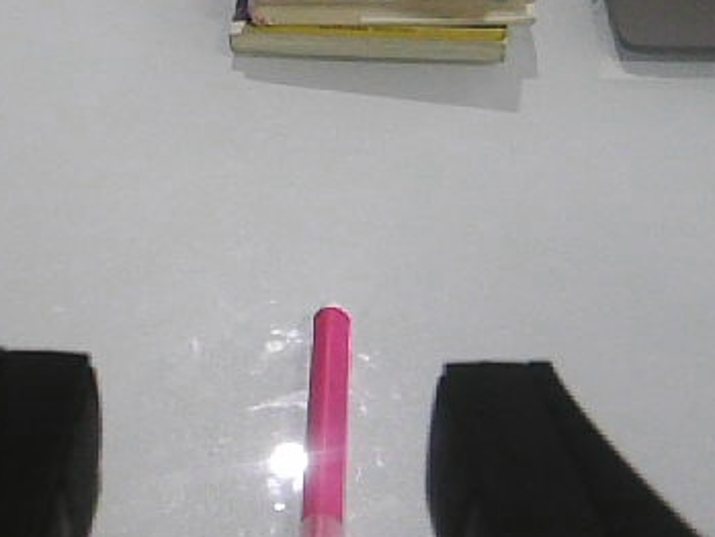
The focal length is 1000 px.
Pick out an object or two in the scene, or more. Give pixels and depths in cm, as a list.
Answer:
- white table (25, 156): 50.5 cm
- pink marker (324, 462): 38.2 cm

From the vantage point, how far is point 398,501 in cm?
38.6

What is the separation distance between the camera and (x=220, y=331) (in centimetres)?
43.6

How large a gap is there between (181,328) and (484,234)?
14.7 cm

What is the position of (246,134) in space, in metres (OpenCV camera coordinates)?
(-0.058, -0.070, 0.519)

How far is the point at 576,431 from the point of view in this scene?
10.2cm

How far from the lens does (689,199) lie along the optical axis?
1.613 feet

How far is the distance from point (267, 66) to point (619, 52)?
19.6 cm

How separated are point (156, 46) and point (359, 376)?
0.830 feet

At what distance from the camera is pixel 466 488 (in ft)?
0.32

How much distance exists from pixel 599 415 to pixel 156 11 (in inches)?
13.74

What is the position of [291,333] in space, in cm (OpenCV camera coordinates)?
(-2.8, 2.8, 43.6)

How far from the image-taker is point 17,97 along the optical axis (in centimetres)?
53.5

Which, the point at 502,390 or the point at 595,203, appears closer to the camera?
the point at 502,390

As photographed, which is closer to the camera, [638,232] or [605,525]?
[605,525]

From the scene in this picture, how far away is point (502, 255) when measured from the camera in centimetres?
46.8

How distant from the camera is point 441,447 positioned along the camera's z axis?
110 millimetres

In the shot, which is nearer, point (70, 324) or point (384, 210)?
point (70, 324)
